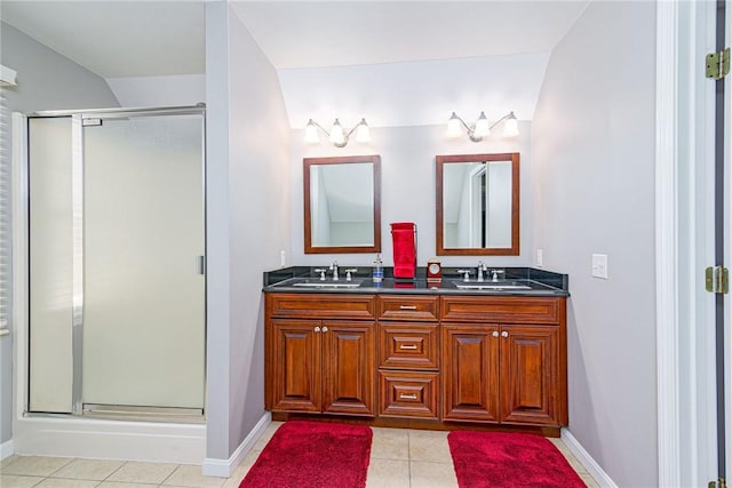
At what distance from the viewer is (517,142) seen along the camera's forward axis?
2.62 metres

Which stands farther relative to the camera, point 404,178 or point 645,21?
point 404,178

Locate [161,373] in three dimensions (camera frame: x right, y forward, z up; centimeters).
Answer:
(-121, 197, -77)

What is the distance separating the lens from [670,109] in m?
1.20

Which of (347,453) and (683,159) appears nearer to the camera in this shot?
(683,159)

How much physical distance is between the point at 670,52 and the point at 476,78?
1.41 metres

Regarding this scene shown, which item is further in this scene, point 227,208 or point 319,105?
point 319,105

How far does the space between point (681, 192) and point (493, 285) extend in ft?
4.45

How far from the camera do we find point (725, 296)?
1.11m

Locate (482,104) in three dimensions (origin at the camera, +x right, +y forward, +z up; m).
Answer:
(0.90, 2.57, 1.08)

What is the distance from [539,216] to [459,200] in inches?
23.4

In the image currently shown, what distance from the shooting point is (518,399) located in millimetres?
2033

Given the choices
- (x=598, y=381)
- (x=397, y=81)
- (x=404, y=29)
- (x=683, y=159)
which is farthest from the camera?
(x=397, y=81)

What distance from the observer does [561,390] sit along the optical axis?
78.8 inches

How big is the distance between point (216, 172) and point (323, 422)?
5.65 ft

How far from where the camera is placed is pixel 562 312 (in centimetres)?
202

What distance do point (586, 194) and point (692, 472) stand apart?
4.08 feet

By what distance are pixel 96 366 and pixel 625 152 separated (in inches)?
120

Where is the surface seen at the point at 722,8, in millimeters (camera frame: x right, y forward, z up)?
(1242, 1157, 822)

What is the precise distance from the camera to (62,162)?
201 cm

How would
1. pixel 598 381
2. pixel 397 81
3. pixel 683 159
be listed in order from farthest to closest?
pixel 397 81 → pixel 598 381 → pixel 683 159

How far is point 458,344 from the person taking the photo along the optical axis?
6.82 ft

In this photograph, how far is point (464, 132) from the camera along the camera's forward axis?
2.64m
